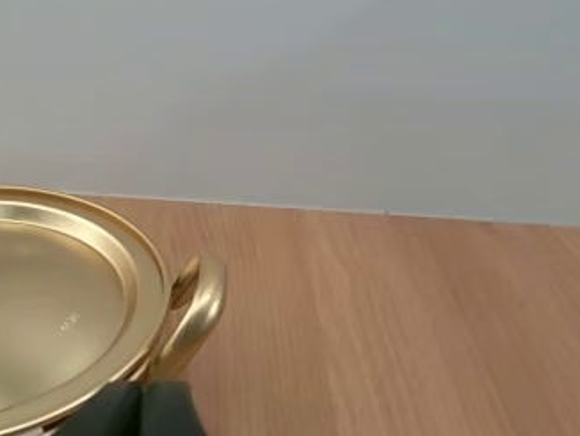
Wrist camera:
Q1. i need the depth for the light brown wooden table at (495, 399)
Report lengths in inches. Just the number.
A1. 13.9

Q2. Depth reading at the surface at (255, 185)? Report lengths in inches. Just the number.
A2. 19.7

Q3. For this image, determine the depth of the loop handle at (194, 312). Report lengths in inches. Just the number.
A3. 8.5

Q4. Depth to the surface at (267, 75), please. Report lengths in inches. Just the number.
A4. 18.1

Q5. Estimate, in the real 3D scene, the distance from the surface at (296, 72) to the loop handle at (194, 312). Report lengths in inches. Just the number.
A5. 10.9

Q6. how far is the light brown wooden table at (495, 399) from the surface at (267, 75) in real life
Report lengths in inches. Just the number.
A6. 9.6

